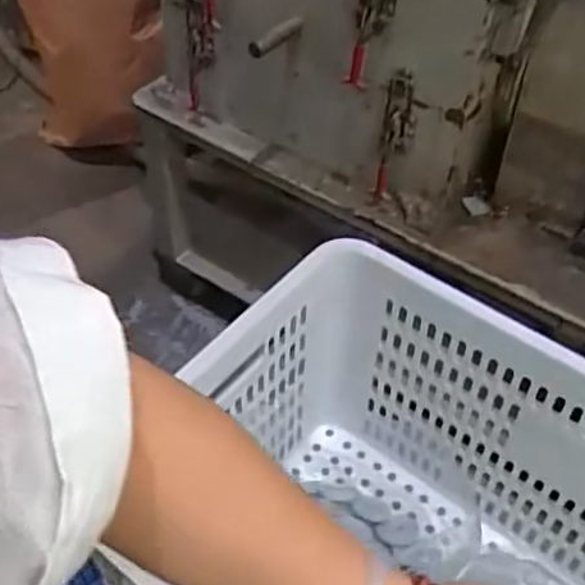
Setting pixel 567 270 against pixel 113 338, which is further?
pixel 567 270

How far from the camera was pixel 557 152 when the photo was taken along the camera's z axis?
3.119ft

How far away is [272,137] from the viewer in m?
1.076

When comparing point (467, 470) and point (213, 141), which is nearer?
point (467, 470)

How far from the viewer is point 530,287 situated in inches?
37.95

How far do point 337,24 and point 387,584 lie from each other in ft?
2.511

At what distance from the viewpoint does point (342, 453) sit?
3.025 ft

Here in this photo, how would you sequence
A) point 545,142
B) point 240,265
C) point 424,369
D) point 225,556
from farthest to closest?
1. point 240,265
2. point 545,142
3. point 424,369
4. point 225,556

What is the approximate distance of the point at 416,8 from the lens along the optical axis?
924 millimetres

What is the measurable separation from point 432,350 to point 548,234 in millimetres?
366

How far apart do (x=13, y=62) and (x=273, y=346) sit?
1824mm

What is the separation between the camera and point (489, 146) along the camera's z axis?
0.993m

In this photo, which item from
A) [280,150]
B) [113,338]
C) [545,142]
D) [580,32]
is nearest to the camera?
[113,338]

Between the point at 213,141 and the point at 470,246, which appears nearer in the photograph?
the point at 470,246

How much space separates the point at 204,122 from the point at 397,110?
33.5 cm

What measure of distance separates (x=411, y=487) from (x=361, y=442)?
77 mm

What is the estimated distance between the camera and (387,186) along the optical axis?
101.6 cm

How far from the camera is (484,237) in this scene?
3.266 feet

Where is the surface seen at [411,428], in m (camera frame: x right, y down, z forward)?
(0.134, 0.152, 0.839)

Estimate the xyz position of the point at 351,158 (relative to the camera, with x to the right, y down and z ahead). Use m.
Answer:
(0.081, -0.185, 1.005)

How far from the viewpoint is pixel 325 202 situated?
3.387ft

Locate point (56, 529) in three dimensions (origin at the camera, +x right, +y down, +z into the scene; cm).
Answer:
(-7.1, 7.1, 22.7)

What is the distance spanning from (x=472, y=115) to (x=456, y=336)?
1.081 feet
